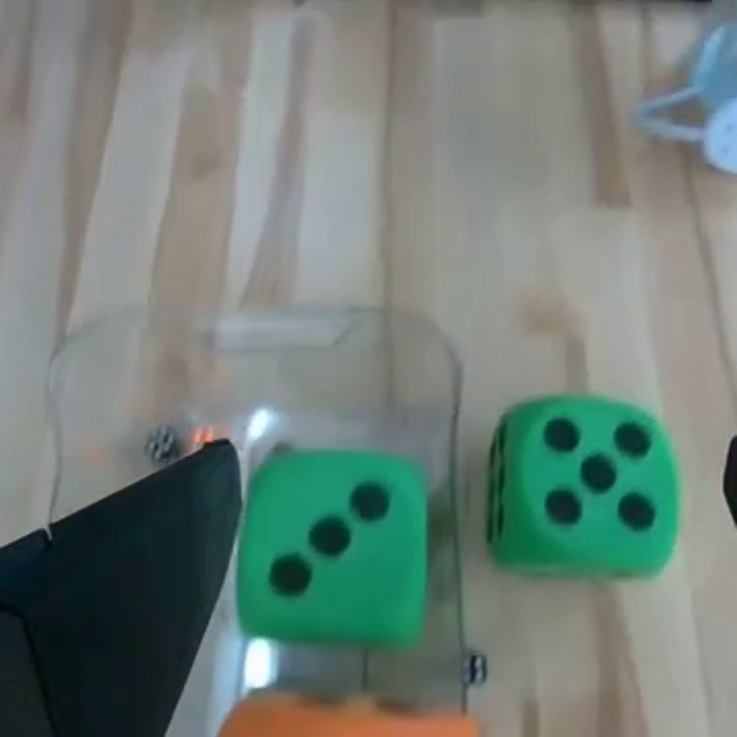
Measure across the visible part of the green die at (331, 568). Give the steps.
Real size ≈ 7.6 cm
Edge pixels: (331, 451), (331, 641)
Size in pixels = 641 − 451 = 190 px
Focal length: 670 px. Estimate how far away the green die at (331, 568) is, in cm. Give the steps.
Distance = focal length × real size / size in pixels = 670 × 7.6 / 190 = 26.8 cm
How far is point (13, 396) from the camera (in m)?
0.369
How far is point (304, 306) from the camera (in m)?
0.405
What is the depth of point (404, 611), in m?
0.268
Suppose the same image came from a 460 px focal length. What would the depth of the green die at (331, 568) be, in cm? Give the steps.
Distance = focal length × real size / size in pixels = 460 × 7.6 / 190 = 18.4 cm
